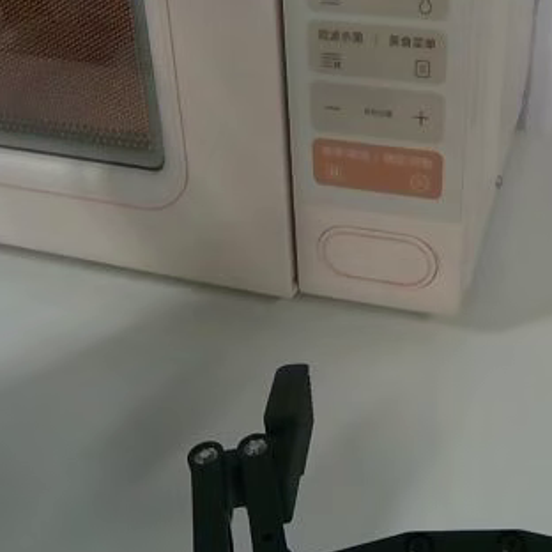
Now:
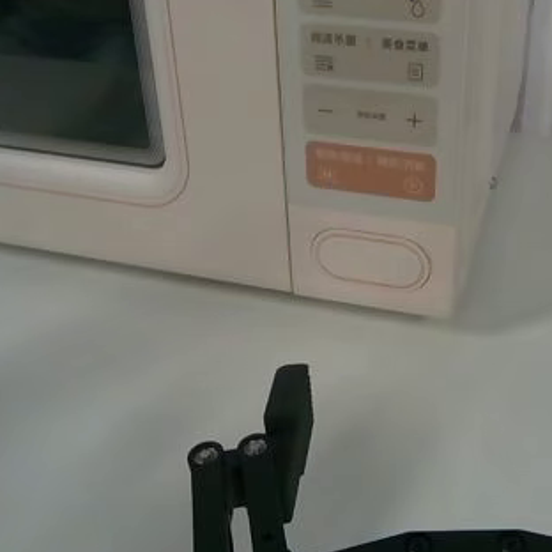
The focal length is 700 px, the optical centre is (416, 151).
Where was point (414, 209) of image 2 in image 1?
[421, 207]
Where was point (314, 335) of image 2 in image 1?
[316, 334]
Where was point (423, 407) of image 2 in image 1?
[430, 405]
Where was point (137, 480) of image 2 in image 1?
[144, 477]
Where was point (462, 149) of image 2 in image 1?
[469, 147]
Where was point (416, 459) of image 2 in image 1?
[423, 456]
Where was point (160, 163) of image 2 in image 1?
[160, 165]
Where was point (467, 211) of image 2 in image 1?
[474, 209]
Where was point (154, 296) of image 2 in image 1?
[160, 293]
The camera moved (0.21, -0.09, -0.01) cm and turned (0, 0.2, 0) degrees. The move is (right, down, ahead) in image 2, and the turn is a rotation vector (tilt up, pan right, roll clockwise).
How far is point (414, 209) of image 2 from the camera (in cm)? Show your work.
Match in image 1: (421, 207)
Lens distortion: small
Without the rotation = (421, 207) rotated by (0, -0.2, 0) degrees = (419, 207)
Parallax in x = 419 - 414 = 5 px, too small to triangulate
Depth ≈ 30.9 cm
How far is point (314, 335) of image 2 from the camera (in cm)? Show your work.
Match in image 1: (316, 334)
Lens distortion: small
Without the rotation = (316, 334) rotated by (0, -0.2, 0) degrees = (314, 334)
Parallax in y = 334 - 335 = -1 px, too small to triangulate
Depth ≈ 33.8 cm
